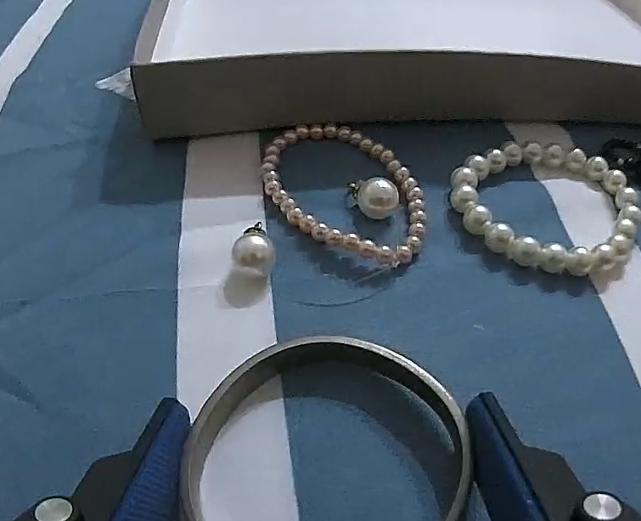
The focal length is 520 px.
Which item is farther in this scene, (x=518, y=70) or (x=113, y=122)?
(x=113, y=122)

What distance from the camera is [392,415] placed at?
127mm

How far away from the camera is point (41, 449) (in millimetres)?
117

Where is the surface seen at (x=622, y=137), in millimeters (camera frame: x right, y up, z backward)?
(138, 57, -207)

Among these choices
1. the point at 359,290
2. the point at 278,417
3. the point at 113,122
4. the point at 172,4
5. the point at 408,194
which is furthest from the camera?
the point at 172,4

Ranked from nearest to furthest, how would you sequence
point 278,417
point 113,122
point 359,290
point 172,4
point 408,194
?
point 278,417 < point 359,290 < point 408,194 < point 113,122 < point 172,4

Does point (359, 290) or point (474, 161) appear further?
point (474, 161)

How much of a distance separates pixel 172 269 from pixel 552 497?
0.122m

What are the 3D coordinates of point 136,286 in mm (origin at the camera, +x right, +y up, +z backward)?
(-56, -8, -151)

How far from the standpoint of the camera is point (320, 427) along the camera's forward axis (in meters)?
0.125

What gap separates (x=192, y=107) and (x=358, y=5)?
150 millimetres

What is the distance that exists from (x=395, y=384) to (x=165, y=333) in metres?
0.065

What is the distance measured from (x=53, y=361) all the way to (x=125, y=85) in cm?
14.5

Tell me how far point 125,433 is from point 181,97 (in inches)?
4.64

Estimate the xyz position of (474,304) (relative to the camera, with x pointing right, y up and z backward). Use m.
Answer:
(0.045, -0.013, -0.149)

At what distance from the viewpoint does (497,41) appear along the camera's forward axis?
0.258 meters

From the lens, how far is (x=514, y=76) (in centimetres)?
18.6

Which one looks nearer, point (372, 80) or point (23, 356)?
point (23, 356)

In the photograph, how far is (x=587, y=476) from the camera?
0.376ft

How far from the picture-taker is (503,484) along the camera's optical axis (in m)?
0.090

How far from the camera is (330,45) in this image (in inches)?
9.71

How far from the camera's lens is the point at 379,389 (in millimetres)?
132

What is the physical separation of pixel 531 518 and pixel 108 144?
0.632ft
